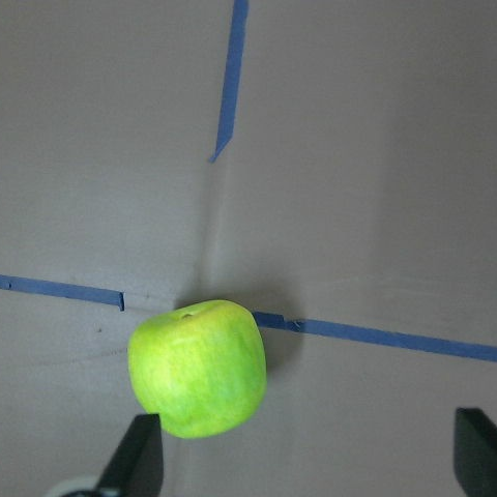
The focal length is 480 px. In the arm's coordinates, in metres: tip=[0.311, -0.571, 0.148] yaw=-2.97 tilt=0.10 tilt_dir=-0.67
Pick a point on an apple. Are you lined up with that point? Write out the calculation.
Apple: at (197, 356)
Where the gripper would land: (304, 326)
Error right in the image: about -0.057 m
Error up in the image: about -0.002 m
Image right, in the arm's axes = (cos(yaw), sin(yaw)) = (cos(-2.97), sin(-2.97)) = (-0.985, -0.171)
Image up, in the arm's axes = (-sin(yaw), cos(yaw)) = (0.171, -0.985)
Move = error right * image right + error up * image up = -0.057 * (-0.985, -0.171) + (-0.002) * (0.171, -0.985) = (0.056, 0.012) m
Goal = tip + move = (0.311, -0.571) + (0.056, 0.012) = (0.367, -0.559) m
Distance to move = sqrt(0.056^2 + 0.012^2) = 0.057 m
Lined up (within 0.02 m)? 0.057 >= 0.02, so no
